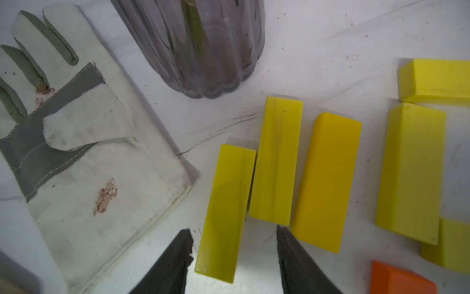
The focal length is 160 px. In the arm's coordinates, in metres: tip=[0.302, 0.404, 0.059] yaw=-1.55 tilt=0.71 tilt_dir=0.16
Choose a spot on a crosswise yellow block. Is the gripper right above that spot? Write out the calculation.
Crosswise yellow block: at (328, 172)
Spot straight below the gripper: (238, 227)
Gap right in the image ≈ 0.069 m
Gap up in the image ≈ 0.039 m
Image right, in the arm's axes = (cos(yaw), sin(yaw)) = (cos(-1.55), sin(-1.55)) = (0.021, -1.000)
Image up, in the arm's axes = (-sin(yaw), cos(yaw)) = (1.000, 0.021)
Move = gap right × image right + gap up × image up = 0.069 × (0.021, -1.000) + 0.039 × (1.000, 0.021) = (0.040, -0.068) m
Goal = tip + move = (0.302, 0.404) + (0.040, -0.068) = (0.342, 0.336) m
Distance to move = √(0.040² + (-0.068)²) = 0.079 m
Lined up (within 0.02 m)? 0.079 ≥ 0.02, so no
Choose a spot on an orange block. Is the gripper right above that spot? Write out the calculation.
Orange block: at (394, 280)
Spot straight below the gripper: (238, 227)
Gap right in the image ≈ 0.100 m
Gap up in the image ≈ -0.026 m
Image right, in the arm's axes = (cos(yaw), sin(yaw)) = (cos(-1.55), sin(-1.55)) = (0.021, -1.000)
Image up, in the arm's axes = (-sin(yaw), cos(yaw)) = (1.000, 0.021)
Move = gap right × image right + gap up × image up = 0.100 × (0.021, -1.000) + (-0.026) × (1.000, 0.021) = (-0.024, -0.101) m
Goal = tip + move = (0.302, 0.404) + (-0.024, -0.101) = (0.278, 0.303) m
Distance to move = √((-0.024)² + (-0.101)²) = 0.104 m
Lined up (within 0.02 m)? 0.104 ≥ 0.02, so no
